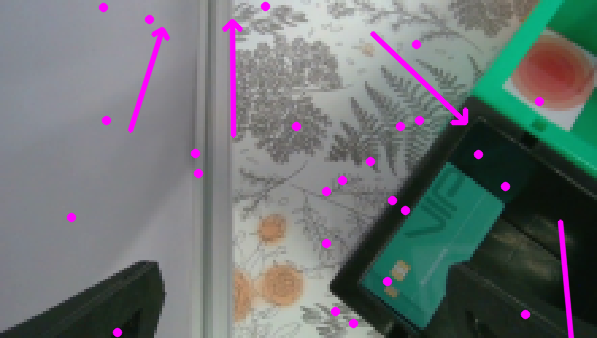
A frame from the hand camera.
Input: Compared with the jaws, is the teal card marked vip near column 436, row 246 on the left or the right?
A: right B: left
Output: A
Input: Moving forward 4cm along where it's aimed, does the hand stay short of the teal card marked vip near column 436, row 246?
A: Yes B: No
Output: A
